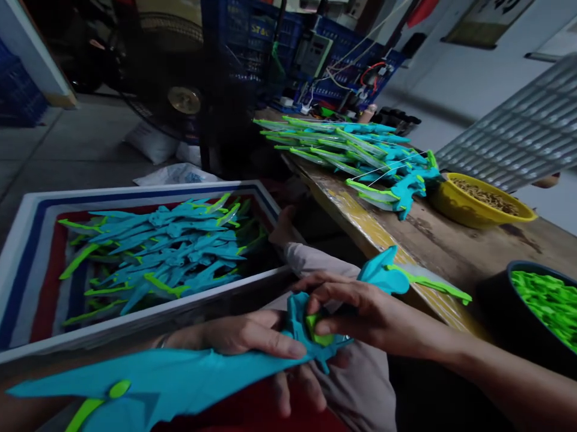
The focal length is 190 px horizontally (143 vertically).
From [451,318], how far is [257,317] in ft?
1.352

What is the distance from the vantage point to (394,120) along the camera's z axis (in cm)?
224.2

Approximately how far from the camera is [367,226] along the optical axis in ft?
1.717

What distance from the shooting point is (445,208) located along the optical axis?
69.3 centimetres

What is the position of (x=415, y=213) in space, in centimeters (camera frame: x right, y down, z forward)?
(44.6, -1.1, 66.5)

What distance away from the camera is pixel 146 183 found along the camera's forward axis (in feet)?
4.301

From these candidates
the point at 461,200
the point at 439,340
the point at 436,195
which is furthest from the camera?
the point at 436,195

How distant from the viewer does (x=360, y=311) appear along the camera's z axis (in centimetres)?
18.7

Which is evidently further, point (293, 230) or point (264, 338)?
point (293, 230)

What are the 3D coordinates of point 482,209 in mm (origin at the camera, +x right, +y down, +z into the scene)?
(638, -28, 624)

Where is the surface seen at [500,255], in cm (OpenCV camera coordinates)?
(69.0, 16.9, 61.8)

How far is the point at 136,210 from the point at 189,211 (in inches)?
8.71

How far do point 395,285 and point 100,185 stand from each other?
1755mm

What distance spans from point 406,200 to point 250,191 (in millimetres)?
711

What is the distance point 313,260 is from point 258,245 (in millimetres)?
450

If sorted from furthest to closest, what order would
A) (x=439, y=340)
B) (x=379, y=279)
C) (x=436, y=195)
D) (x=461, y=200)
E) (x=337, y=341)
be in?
(x=436, y=195)
(x=461, y=200)
(x=379, y=279)
(x=337, y=341)
(x=439, y=340)

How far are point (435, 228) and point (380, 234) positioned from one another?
0.259 meters

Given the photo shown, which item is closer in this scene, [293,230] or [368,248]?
[368,248]

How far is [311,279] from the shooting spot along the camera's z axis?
236mm

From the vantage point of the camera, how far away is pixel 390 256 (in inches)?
12.27

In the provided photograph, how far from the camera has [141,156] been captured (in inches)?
56.10

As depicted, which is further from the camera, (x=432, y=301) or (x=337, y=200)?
(x=337, y=200)

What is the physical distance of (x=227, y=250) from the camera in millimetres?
831
